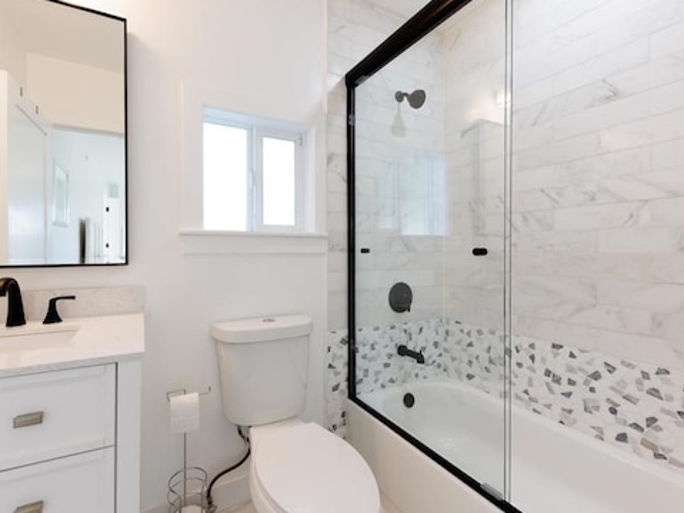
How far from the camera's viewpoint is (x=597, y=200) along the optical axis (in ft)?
5.06

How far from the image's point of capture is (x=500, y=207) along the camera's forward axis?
1.70 meters

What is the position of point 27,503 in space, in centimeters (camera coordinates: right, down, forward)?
(-69, 54, 71)

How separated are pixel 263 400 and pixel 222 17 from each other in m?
1.59

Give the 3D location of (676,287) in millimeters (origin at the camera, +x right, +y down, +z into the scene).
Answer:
(1133, 106, 1349)

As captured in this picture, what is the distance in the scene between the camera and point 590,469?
58.1 inches

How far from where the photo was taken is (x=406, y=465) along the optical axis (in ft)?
4.89

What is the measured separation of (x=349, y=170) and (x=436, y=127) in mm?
488

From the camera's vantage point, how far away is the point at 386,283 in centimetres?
183

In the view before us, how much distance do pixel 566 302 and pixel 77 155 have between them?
6.61 feet

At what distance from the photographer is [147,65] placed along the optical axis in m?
1.27

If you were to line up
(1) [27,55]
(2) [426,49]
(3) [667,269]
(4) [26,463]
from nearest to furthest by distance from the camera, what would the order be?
(4) [26,463] → (1) [27,55] → (3) [667,269] → (2) [426,49]

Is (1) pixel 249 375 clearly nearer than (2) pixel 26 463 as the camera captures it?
No

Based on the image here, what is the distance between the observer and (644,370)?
55.6 inches

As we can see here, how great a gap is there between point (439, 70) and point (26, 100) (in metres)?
1.68

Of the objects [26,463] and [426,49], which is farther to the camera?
[426,49]

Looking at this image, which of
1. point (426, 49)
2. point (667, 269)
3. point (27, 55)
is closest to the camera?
point (27, 55)

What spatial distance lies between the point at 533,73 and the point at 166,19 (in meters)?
1.61

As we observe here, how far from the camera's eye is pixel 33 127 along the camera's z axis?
106 centimetres

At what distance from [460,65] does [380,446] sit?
1787mm

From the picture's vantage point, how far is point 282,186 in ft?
5.62

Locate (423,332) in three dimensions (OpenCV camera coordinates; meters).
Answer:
(0.41, 0.39, 1.89)
